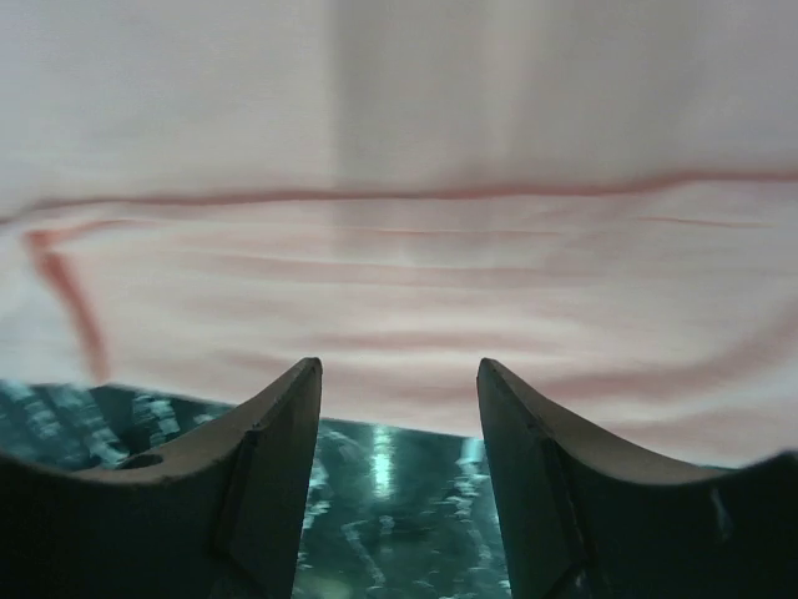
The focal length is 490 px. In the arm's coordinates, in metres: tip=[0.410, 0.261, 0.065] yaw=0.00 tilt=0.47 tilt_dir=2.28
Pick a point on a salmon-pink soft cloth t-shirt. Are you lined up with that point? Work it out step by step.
Salmon-pink soft cloth t-shirt: pixel (400, 192)
Going straight down, the gripper lands at: (437, 297)
Error right in the image ≈ -0.014 m
Error up in the image ≈ 0.040 m
Image right, in the arm's axes = (cos(yaw), sin(yaw)) = (cos(0.00), sin(0.00)) = (1.000, 0.000)
Image up, in the arm's axes = (-sin(yaw), cos(yaw)) = (0.000, 1.000)
Move = error right × image right + error up × image up = -0.014 × (1.000, 0.000) + 0.040 × (0.000, 1.000) = (-0.014, 0.040) m
New position = tip + move = (0.410, 0.261) + (-0.014, 0.040) = (0.396, 0.301) m
Distance to move = √((-0.014)² + 0.040²) = 0.042 m
Lined up (within 0.02 m)? 0.042 ≥ 0.02, so no
